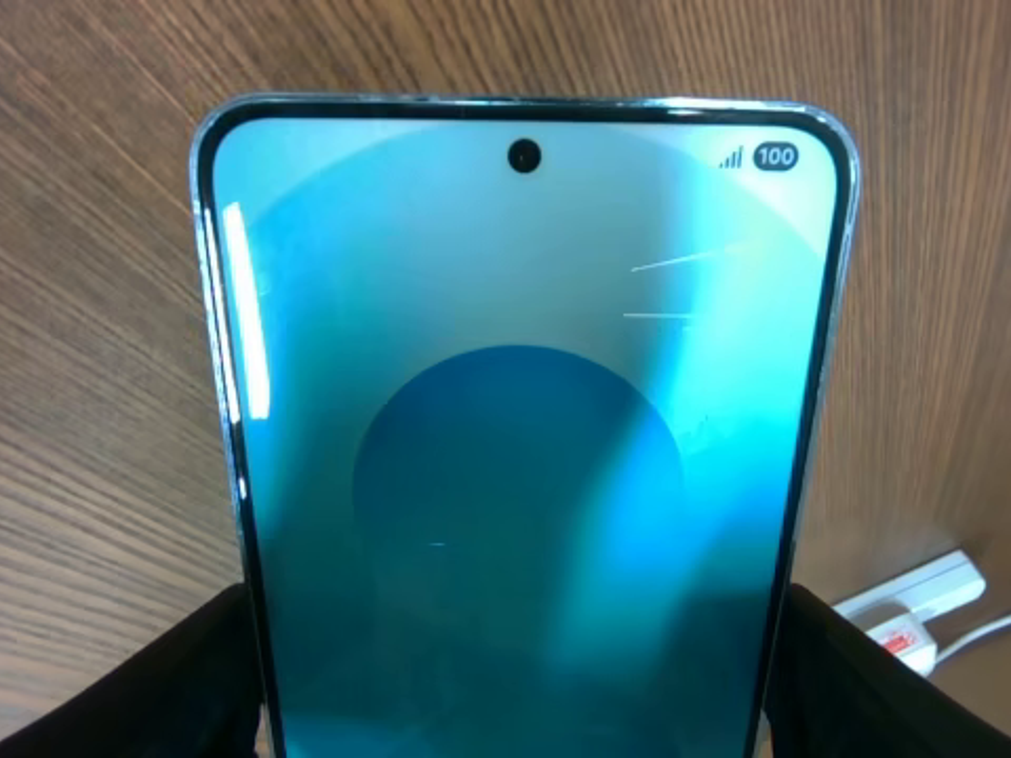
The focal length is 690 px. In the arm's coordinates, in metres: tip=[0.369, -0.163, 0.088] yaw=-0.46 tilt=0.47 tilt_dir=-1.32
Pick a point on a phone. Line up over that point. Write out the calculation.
Phone: at (525, 276)
Spot straight below the gripper: (517, 622)
Gap right in the picture ≈ 0.006 m
Gap up in the picture ≈ 0.046 m
Picture right, in the arm's axes = (cos(yaw), sin(yaw)) = (cos(-0.46), sin(-0.46)) = (0.896, -0.444)
Picture up, in the arm's axes = (-sin(yaw), cos(yaw)) = (0.444, 0.896)
Move = gap right × picture right + gap up × picture up = 0.006 × (0.896, -0.444) + 0.046 × (0.444, 0.896) = (0.026, 0.039) m
New position = tip + move = (0.369, -0.163) + (0.026, 0.039) = (0.395, -0.124) m
Length of the move = √(0.026² + 0.039²) = 0.047 m
Lined up before moving (within 0.02 m)? 0.047 ≥ 0.02, so no
